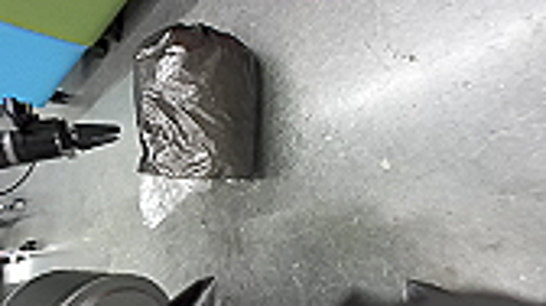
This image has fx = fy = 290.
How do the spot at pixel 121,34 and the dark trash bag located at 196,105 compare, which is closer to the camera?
Looks like the dark trash bag located at 196,105.
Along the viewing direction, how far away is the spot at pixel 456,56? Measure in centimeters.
It's about 44.2 cm away.
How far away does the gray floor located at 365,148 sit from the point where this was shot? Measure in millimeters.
Close to 517 mm.
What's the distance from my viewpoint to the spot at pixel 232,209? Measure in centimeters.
Somewhere near 70.5 cm.
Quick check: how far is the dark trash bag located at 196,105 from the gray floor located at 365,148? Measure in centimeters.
Just about 30.8 cm.
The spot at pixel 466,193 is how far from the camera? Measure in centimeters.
The depth is 42.2 cm.
